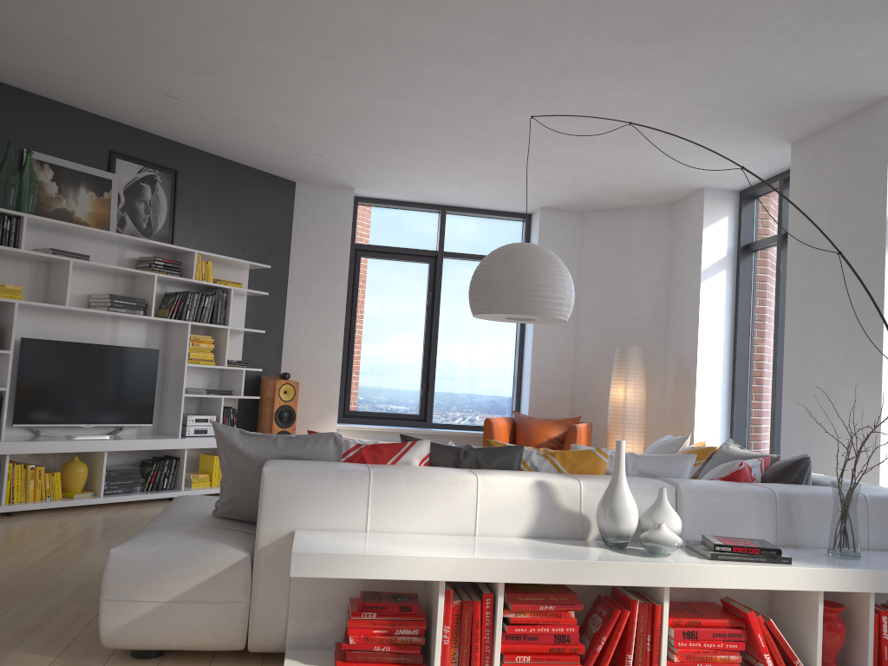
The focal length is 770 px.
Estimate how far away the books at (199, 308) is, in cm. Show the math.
Edge pixels: (200, 296), (195, 321)
Physical size ~ 22.0 cm
Size in pixels = sqrt((200 - 195)**2 + (321 - 296)**2) = 25 px
Depth = focal length * physical size / size in pixels = 770 * 22.0 / 25 = 677.6 cm
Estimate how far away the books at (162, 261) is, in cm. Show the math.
Edge pixels: (138, 258), (181, 263)
Physical size ~ 35.7 cm
Size in pixels = sqrt((181 - 138)**2 + (263 - 258)**2) = 43 px
Depth = focal length * physical size / size in pixels = 770 * 35.7 / 43 = 639.3 cm
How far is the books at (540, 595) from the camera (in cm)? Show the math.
Edge pixels: (504, 593), (577, 594)
Physical size ~ 25.8 cm
Size in pixels = sqrt((577 - 504)**2 + (594 - 593)**2) = 73 px
Depth = focal length * physical size / size in pixels = 770 * 25.8 / 73 = 272.1 cm
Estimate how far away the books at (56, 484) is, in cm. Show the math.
Edge pixels: (54, 472), (56, 500)
Physical size ~ 20.5 cm
Size in pixels = sqrt((56 - 54)**2 + (500 - 472)**2) = 28 px
Depth = focal length * physical size / size in pixels = 770 * 20.5 / 28 = 563.8 cm
